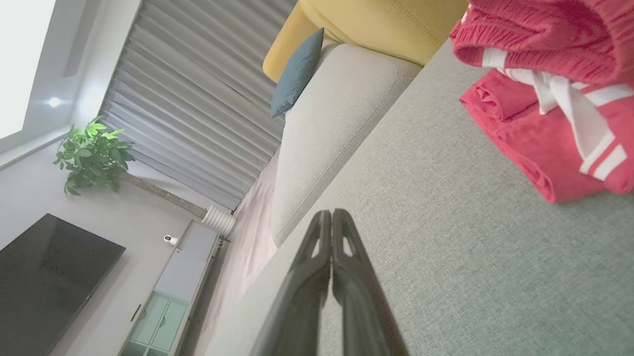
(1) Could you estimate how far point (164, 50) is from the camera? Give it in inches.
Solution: 139.1 in or so.
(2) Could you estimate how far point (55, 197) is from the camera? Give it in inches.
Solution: 113.4 in or so.
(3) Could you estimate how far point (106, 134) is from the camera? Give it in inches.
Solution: 132.4 in or so.
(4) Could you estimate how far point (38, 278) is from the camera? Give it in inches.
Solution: 86.9 in or so.
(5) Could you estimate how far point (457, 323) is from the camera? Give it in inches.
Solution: 6.6 in or so.
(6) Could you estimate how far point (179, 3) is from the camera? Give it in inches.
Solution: 131.5 in or so.
